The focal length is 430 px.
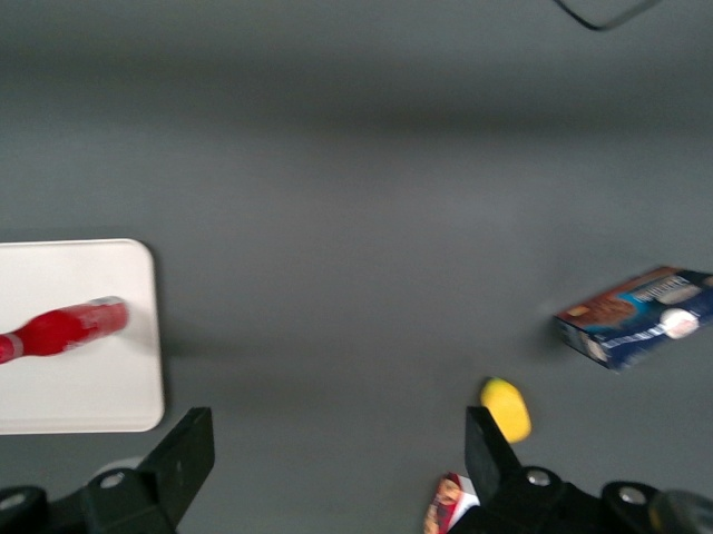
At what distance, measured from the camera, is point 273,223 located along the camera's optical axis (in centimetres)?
57.2

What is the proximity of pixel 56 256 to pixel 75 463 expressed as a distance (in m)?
0.30

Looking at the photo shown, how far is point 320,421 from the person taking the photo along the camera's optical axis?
59.1 cm

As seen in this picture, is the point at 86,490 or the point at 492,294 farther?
the point at 492,294

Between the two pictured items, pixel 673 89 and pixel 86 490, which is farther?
pixel 673 89

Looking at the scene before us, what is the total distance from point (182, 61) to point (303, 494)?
0.61 metres

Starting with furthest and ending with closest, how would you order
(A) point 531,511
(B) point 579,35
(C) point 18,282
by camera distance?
(C) point 18,282 → (B) point 579,35 → (A) point 531,511

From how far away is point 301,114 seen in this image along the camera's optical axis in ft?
1.84

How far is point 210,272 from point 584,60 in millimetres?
562

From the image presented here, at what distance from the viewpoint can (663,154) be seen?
0.55 meters

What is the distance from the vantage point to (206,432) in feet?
0.45

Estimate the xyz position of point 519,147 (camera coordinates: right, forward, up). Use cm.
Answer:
(20.6, 55.6, 15.7)

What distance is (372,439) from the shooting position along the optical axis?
1.939ft

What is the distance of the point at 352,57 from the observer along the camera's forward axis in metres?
0.55

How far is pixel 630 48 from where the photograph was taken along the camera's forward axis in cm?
54.3

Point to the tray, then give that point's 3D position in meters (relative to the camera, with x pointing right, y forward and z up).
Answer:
[78, 389], at (-0.397, 0.596, -0.172)

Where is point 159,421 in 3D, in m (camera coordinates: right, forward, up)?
(-0.282, 0.596, -0.215)

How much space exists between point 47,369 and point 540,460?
698 mm
